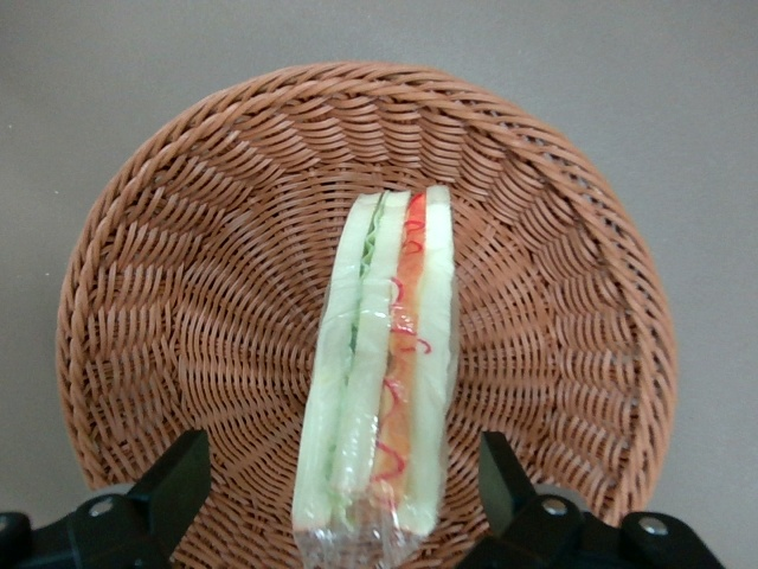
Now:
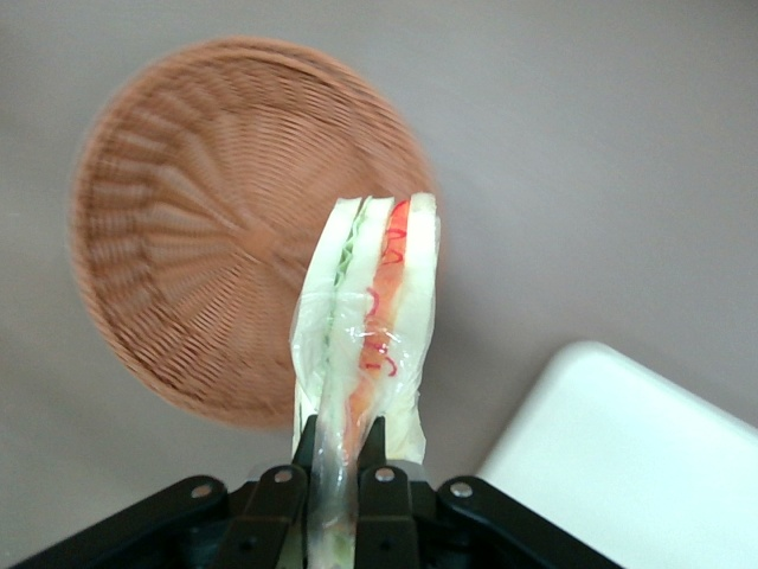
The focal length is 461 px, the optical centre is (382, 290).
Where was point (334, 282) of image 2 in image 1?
moved
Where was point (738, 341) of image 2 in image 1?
out of view
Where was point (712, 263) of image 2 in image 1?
out of view
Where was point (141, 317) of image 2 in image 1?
[142, 426]
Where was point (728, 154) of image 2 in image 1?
out of view
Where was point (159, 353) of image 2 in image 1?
hidden
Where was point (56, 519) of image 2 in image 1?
out of view
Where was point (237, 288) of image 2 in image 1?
[296, 416]
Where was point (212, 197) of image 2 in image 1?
[296, 279]
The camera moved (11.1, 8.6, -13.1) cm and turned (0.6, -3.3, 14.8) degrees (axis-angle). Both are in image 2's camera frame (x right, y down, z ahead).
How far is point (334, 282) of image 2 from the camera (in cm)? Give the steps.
Match in image 1: it moved, so can't triangulate
Depth: about 16.5 cm
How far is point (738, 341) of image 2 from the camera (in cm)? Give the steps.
Match in image 1: out of view, so can't triangulate
Depth: about 36.8 cm
